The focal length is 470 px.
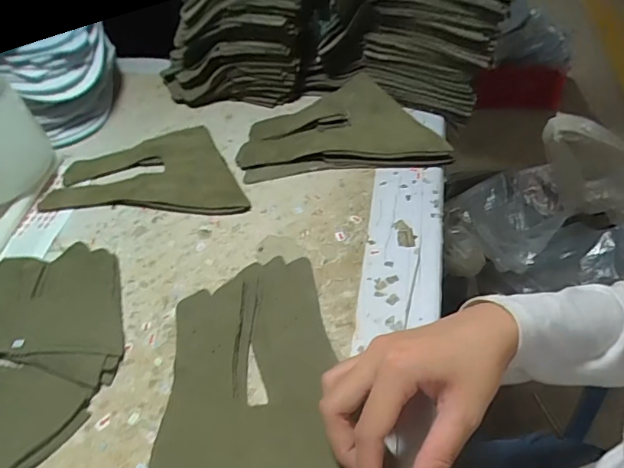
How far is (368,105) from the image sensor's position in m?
0.538

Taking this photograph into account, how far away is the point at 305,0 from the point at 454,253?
1.155 feet

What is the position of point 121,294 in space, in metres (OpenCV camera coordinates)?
(-0.162, 0.051, 0.394)

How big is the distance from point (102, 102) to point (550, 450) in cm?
62.0

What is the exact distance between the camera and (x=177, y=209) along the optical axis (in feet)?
1.504

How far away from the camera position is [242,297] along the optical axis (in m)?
0.371

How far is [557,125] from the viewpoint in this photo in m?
0.442

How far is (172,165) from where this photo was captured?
19.64 inches

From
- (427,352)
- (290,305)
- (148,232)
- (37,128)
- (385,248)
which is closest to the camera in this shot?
(427,352)

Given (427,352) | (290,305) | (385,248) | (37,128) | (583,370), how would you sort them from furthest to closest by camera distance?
(37,128) > (385,248) > (290,305) > (583,370) > (427,352)

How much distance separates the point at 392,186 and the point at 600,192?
0.925 ft

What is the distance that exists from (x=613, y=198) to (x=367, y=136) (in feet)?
1.046

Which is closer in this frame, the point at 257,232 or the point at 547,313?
the point at 547,313

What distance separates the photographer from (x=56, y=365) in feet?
1.130

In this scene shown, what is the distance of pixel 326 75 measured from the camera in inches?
22.64

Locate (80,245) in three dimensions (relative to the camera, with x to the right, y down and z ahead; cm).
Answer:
(-20.9, 1.1, 42.0)

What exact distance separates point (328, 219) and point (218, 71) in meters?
0.265

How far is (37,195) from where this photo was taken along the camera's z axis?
49.7 centimetres

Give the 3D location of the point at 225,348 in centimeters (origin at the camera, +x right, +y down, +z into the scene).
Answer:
(-6.3, 8.4, 34.0)

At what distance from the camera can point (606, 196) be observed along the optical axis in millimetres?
556

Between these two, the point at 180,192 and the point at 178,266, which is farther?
the point at 180,192

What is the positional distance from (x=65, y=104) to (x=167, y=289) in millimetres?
289

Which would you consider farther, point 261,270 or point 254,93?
point 254,93
